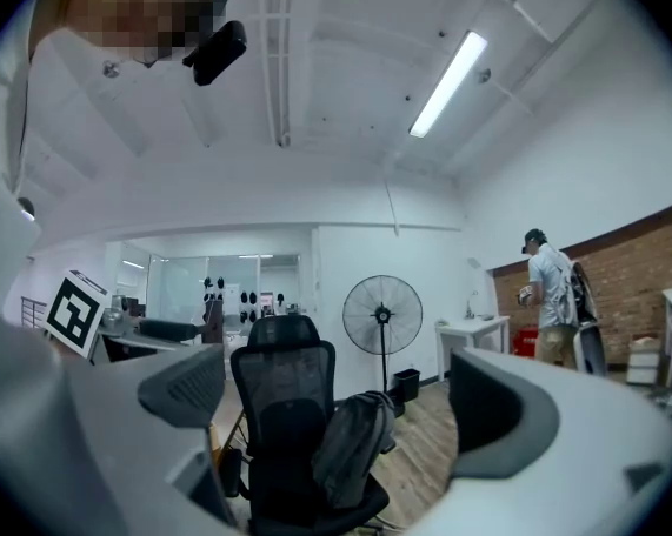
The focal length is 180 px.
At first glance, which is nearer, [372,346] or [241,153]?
[372,346]

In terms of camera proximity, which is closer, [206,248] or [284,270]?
[206,248]

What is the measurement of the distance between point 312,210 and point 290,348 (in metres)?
1.688

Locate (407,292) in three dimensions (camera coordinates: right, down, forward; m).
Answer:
(0.679, 0.232, 1.619)

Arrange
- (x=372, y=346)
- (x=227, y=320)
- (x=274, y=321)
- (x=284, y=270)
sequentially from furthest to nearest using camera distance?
(x=284, y=270), (x=227, y=320), (x=372, y=346), (x=274, y=321)

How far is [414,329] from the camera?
5.133 feet

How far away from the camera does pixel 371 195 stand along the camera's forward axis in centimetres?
230.8

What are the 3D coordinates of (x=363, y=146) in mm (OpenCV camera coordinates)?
(416, -1824, 2326)

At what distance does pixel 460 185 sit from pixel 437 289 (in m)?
1.927

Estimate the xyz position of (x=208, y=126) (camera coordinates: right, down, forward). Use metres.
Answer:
(-1.831, -2.031, 1.784)

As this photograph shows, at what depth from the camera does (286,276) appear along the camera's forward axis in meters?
4.996

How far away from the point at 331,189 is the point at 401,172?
1.233 metres

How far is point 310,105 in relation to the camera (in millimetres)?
1721

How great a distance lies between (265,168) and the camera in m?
2.107

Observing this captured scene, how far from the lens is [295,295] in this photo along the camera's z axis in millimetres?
4943

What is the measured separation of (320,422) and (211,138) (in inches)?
138.46

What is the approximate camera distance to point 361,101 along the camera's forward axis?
167.7 centimetres

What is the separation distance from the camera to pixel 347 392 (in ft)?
6.036

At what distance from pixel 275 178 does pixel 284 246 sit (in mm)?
2038

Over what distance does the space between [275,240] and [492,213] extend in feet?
13.714

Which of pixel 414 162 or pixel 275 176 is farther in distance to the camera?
pixel 414 162

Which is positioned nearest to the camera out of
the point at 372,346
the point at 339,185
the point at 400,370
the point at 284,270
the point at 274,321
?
the point at 274,321

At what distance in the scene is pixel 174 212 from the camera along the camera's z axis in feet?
5.850
